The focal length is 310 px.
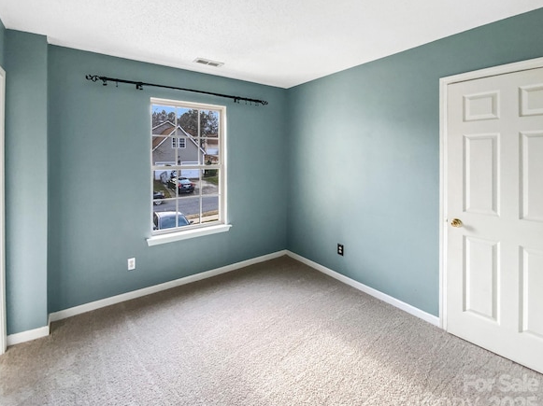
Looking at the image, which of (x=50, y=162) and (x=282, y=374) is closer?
(x=282, y=374)

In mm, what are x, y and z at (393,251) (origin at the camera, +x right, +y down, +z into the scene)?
(1195, 477, 3051)

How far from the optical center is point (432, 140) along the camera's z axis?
2667 mm

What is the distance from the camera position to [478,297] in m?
2.42

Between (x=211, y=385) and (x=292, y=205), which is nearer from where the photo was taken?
(x=211, y=385)

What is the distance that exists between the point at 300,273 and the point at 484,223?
2.04 metres

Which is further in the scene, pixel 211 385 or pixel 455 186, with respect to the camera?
pixel 455 186

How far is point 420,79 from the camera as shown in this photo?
8.93 feet

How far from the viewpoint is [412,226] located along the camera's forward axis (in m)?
2.88

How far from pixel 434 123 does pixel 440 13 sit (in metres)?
0.83

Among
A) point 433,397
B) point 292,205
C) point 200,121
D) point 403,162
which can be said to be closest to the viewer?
point 433,397

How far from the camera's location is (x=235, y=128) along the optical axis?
377cm

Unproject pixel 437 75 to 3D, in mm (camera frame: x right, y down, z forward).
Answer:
(1371, -1058, 2599)

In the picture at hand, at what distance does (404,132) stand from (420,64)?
0.57 meters

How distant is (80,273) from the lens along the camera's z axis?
9.15ft

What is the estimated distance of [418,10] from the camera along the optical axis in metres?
2.09

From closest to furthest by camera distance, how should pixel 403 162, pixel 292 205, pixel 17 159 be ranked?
pixel 17 159 < pixel 403 162 < pixel 292 205

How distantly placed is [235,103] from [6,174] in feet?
7.84

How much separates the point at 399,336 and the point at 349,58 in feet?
8.38

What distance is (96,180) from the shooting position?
9.24ft

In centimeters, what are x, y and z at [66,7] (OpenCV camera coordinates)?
(-134, -128, 197)

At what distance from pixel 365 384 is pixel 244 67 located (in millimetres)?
3043

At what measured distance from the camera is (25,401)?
1751 mm
